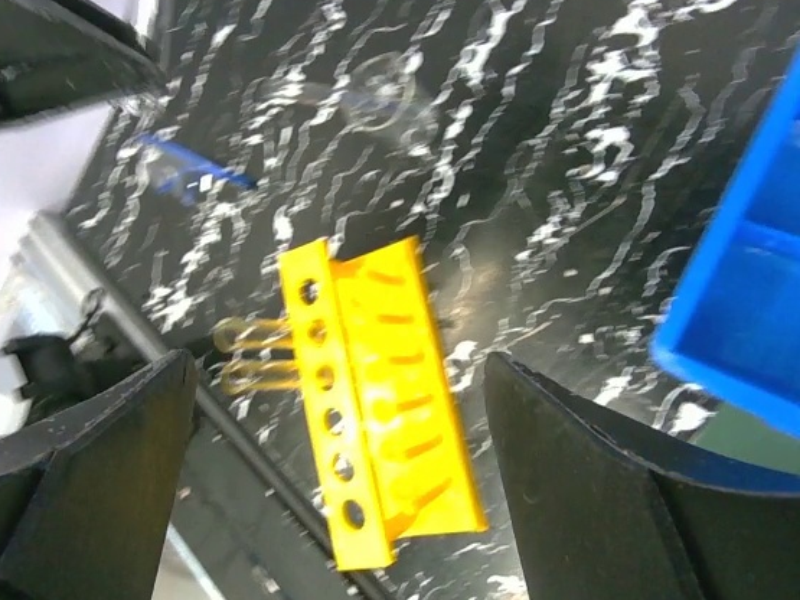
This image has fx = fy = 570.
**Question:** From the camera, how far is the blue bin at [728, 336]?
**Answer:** ~357 millimeters

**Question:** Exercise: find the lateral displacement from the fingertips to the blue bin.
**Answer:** right: 248 millimeters

